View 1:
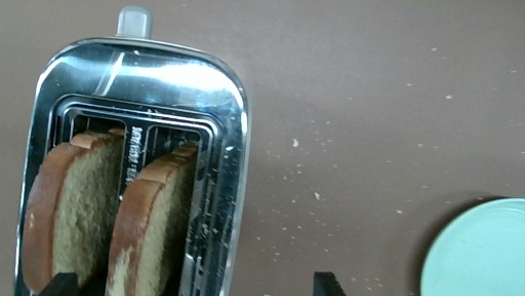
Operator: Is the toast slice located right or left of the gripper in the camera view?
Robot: left
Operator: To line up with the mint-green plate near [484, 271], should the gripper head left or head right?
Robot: right
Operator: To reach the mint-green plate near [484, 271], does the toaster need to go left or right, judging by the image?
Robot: right
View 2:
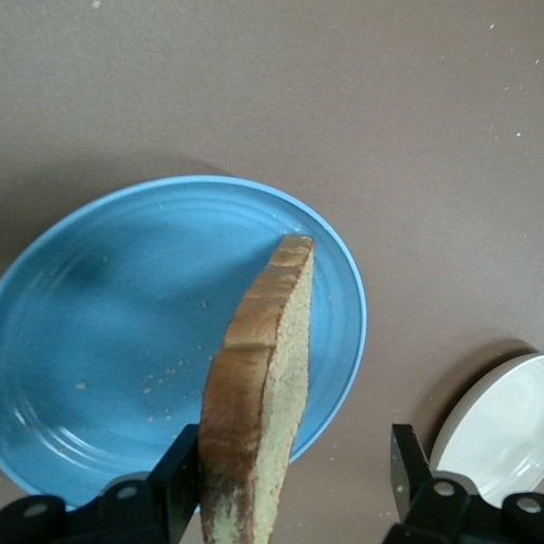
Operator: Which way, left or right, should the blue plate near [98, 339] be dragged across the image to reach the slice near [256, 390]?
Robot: right
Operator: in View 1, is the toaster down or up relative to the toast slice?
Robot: up
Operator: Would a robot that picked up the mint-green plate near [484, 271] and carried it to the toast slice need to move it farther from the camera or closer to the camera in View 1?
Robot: closer
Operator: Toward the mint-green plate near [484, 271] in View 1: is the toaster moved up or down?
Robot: down
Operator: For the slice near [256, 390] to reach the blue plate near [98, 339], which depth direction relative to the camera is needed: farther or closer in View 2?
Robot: farther
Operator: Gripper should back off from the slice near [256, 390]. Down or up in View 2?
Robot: down
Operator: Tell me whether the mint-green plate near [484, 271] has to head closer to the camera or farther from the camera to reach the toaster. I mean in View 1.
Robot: closer
